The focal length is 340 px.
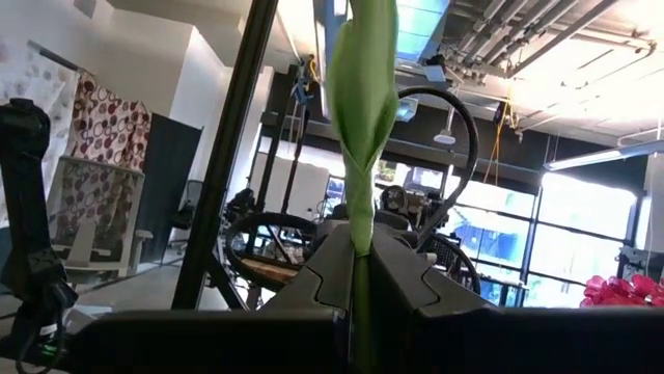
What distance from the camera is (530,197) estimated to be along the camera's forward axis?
448.2 cm

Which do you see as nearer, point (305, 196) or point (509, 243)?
point (305, 196)

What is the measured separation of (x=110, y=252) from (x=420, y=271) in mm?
2577

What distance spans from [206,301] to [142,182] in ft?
7.55

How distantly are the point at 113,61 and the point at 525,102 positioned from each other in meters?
4.80

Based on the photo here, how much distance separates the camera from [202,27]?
3.83 metres

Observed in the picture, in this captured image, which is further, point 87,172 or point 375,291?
point 87,172

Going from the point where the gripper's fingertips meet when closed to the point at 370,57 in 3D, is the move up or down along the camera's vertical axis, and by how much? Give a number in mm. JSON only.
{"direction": "up", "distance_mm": 48}

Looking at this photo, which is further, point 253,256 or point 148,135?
point 148,135

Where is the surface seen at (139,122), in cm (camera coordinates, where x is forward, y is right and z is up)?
(360.5, -207.0, 67.2)

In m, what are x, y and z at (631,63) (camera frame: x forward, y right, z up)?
(3.181, 2.866, 1.149)

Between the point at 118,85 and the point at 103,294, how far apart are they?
2.17 m

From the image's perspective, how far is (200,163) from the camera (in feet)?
13.99

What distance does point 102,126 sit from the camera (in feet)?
10.27

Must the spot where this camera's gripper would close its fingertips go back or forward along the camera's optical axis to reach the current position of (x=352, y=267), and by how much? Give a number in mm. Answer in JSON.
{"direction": "back", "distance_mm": 33}

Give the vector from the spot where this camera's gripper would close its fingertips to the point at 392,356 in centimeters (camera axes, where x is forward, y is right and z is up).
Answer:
(-3.4, 0.3, -2.0)

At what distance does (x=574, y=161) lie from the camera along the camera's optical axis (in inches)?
168.22

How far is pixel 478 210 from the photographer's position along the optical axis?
4567mm

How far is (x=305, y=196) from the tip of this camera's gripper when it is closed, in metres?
3.88

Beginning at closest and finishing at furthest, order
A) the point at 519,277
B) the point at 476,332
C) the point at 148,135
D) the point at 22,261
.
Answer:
1. the point at 476,332
2. the point at 22,261
3. the point at 148,135
4. the point at 519,277

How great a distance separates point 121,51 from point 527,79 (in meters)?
4.50

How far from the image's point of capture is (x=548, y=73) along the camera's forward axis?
141.46 inches

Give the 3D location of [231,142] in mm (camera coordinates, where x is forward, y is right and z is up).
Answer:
(588, -174, 73)

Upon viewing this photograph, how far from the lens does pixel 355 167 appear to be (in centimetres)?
8.5

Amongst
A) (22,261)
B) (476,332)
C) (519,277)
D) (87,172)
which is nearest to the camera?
(476,332)

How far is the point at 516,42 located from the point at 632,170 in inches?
102.47

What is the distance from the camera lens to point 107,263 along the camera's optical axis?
82.85 inches
